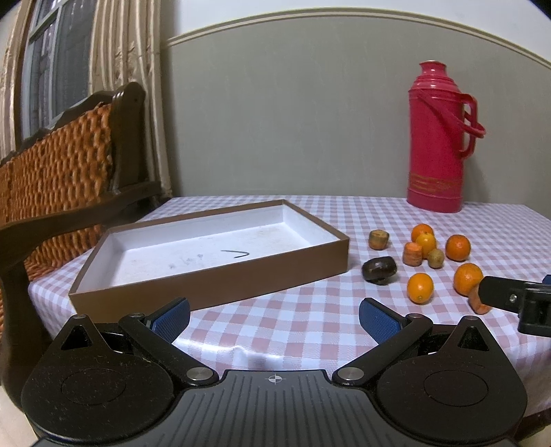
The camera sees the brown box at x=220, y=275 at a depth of 25.0 cm.
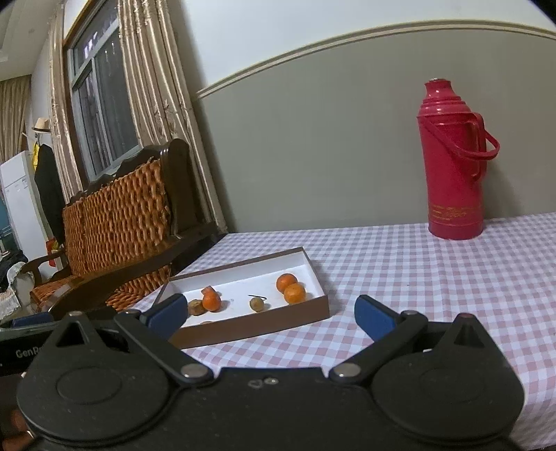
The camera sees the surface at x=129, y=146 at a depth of 131.8 cm.
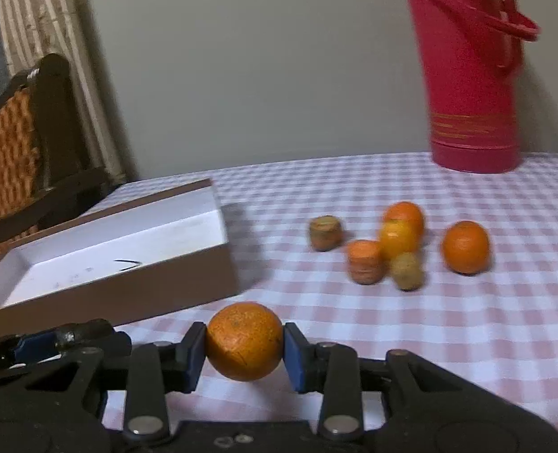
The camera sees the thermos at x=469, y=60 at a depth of 34.0 cm.
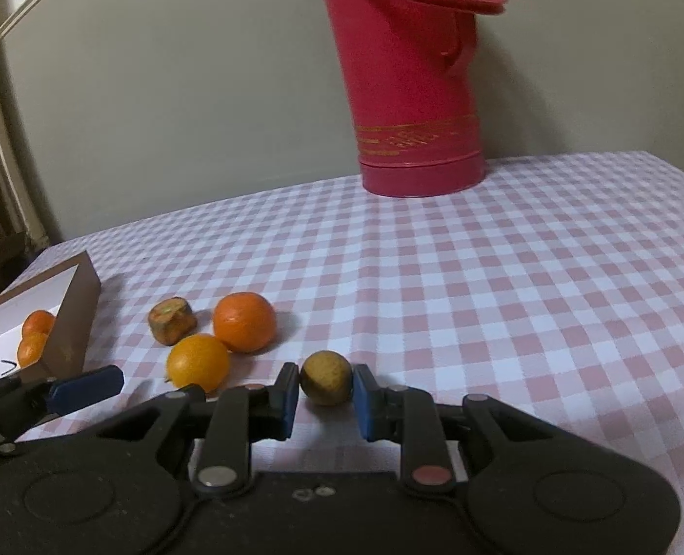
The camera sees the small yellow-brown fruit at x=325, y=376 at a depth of 13.8 cm.
